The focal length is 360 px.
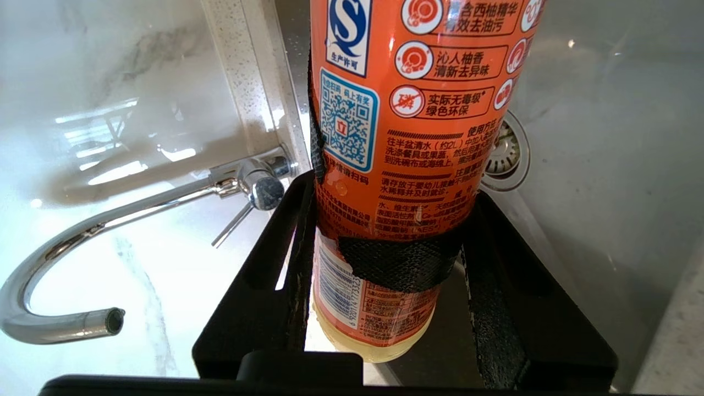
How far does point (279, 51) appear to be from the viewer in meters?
0.405

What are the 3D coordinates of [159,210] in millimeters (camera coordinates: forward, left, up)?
(454, 247, -10)

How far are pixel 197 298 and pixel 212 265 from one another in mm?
65

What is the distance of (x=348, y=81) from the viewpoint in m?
0.083

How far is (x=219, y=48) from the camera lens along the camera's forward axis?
464 mm

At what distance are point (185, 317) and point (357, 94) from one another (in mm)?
624

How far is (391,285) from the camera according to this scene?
11.6 centimetres

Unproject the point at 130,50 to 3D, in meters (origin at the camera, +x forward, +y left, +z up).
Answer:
(0.426, 0.268, 0.184)

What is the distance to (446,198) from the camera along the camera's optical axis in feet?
0.321

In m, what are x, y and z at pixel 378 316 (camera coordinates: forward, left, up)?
(0.129, -0.009, -0.041)

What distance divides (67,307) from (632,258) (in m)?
0.703

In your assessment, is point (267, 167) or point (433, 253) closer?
point (433, 253)

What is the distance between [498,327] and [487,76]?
0.059m

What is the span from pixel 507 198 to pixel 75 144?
55.2 centimetres

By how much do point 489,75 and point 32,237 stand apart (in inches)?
23.35

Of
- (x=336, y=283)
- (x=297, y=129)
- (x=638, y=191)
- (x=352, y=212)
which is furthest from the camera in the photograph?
(x=297, y=129)

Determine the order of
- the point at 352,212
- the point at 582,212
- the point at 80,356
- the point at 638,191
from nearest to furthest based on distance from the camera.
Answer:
1. the point at 352,212
2. the point at 638,191
3. the point at 582,212
4. the point at 80,356

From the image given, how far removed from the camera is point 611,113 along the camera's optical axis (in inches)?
12.48

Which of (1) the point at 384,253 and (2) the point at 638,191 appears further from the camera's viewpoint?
(2) the point at 638,191

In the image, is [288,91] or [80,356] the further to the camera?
[80,356]

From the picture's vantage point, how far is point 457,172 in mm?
94

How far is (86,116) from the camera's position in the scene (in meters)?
0.433

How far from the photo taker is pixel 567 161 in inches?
14.65
